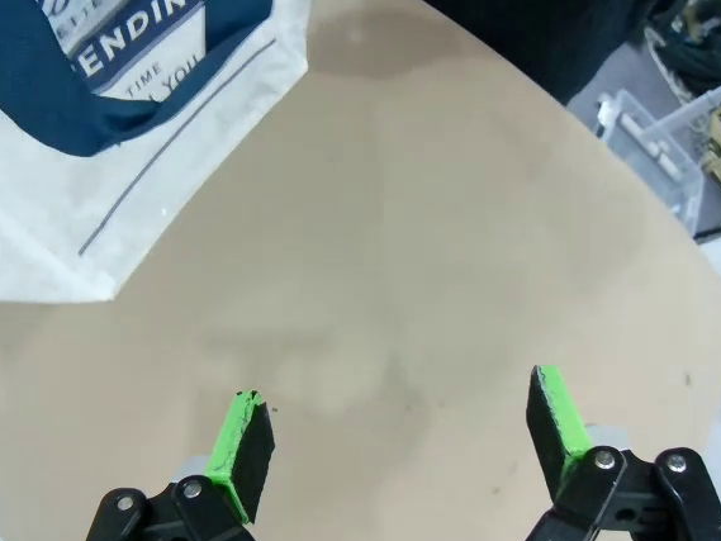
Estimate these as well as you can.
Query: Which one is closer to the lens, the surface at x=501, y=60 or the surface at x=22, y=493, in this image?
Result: The surface at x=22, y=493, it seems.
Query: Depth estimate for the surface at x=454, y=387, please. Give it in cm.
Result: Approximately 32.0 centimeters.
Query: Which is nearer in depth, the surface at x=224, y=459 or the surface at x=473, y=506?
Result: That would be the surface at x=224, y=459.
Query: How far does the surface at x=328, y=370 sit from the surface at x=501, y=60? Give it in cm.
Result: ~33.3 centimeters
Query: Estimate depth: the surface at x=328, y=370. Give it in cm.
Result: The depth is 30.3 centimeters.
